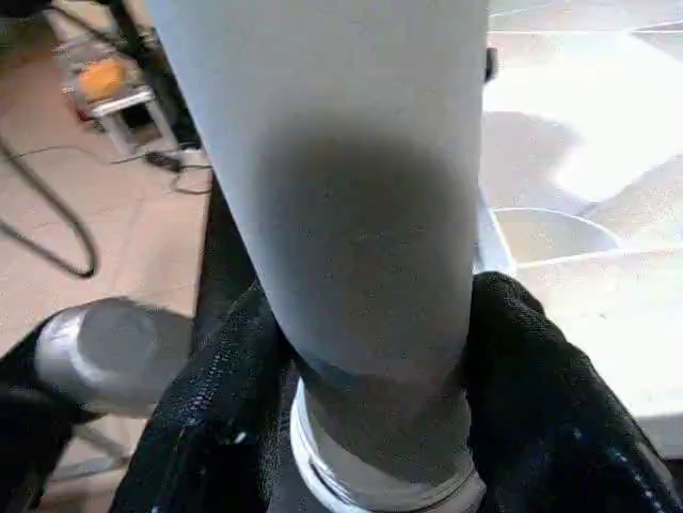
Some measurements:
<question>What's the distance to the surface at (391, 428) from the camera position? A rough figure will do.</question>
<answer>9cm</answer>
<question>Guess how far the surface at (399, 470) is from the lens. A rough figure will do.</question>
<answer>10cm</answer>
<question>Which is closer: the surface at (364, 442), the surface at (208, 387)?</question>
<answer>the surface at (208, 387)</answer>
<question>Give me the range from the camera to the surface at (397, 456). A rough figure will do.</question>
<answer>10cm</answer>
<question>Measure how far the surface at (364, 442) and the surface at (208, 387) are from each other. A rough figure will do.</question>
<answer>5cm</answer>
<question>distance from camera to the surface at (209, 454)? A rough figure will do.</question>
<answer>6cm</answer>
